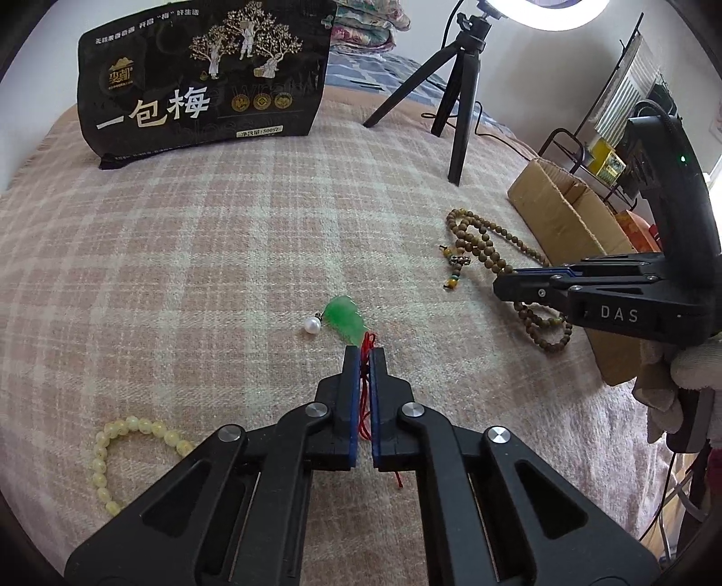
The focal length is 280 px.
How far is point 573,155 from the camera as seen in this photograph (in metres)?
1.38

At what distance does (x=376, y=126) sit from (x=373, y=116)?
15 millimetres

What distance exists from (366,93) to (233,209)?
35.6 cm

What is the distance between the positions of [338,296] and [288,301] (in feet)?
0.09

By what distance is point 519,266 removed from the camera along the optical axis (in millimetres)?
222

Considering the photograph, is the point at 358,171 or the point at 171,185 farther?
the point at 358,171

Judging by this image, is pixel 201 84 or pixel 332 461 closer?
pixel 332 461

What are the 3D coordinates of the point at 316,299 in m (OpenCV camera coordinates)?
(-0.025, 0.008, 0.151)

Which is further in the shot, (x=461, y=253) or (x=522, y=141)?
(x=522, y=141)

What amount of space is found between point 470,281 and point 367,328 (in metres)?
0.09

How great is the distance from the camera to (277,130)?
23.3cm

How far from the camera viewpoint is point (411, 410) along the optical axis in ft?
0.26

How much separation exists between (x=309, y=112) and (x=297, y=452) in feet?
0.89

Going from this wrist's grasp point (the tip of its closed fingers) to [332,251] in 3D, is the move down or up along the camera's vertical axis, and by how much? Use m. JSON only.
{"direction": "up", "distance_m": 0.056}

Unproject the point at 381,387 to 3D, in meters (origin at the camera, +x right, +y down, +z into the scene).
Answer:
(0.007, 0.035, 0.090)

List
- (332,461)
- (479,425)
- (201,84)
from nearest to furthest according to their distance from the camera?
(332,461)
(479,425)
(201,84)

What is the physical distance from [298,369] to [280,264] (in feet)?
0.21

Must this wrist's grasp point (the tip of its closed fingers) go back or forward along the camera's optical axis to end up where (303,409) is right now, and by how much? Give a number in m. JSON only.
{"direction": "back", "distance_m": 0.052}

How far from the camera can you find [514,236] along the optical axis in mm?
240

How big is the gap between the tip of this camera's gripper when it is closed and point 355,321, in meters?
0.02

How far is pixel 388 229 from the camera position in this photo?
199 millimetres

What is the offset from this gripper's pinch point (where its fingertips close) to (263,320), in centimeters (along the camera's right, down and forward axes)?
(-5.0, -1.7, 0.5)

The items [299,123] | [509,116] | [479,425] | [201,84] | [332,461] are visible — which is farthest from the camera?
[509,116]

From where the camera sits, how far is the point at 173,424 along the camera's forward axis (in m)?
0.09

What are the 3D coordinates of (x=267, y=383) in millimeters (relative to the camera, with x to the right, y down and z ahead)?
(-44, 46, 118)

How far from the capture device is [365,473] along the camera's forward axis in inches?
4.16

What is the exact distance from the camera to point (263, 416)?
4.29 inches
